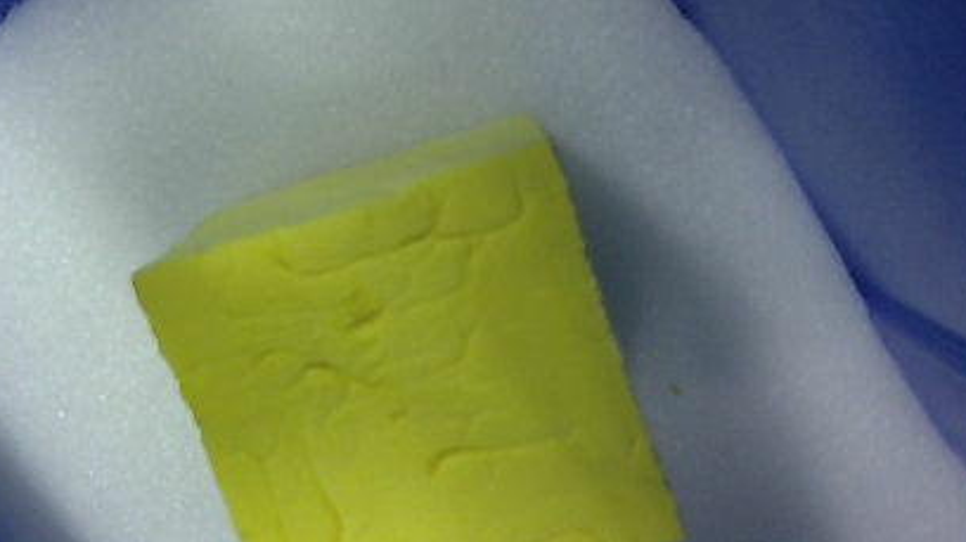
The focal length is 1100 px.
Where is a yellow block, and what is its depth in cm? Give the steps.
Position in the image: (408, 389)
Opposite edges: (212, 458), (609, 324)
Size in the image = sqrt((609 - 212)^2 + (458 - 324)^2) = 419 px
Actual size ≈ 5.9 cm
Distance from the camera = focal length * actual size / size in the image = 1100 * 5.9 / 419 = 15.5 cm
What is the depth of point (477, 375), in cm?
14.9
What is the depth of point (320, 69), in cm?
20.4
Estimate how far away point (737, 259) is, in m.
0.20
